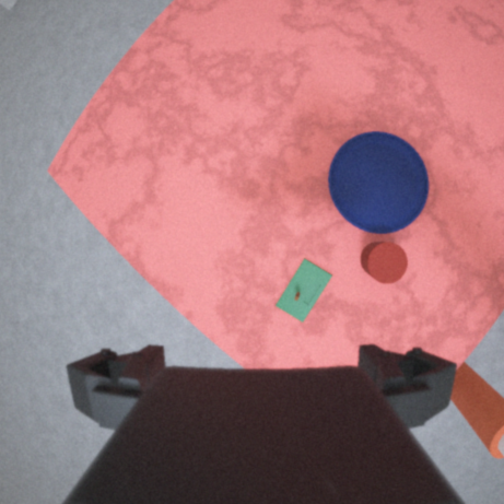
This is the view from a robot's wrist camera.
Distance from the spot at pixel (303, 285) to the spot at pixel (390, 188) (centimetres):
19 cm
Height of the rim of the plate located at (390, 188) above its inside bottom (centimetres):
1 cm
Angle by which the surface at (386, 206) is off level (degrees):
0 degrees
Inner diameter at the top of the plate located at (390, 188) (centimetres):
14 cm
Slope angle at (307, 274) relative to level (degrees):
0 degrees
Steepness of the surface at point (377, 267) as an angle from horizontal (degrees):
0 degrees
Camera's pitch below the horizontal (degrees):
77 degrees
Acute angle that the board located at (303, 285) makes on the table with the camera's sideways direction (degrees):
59 degrees
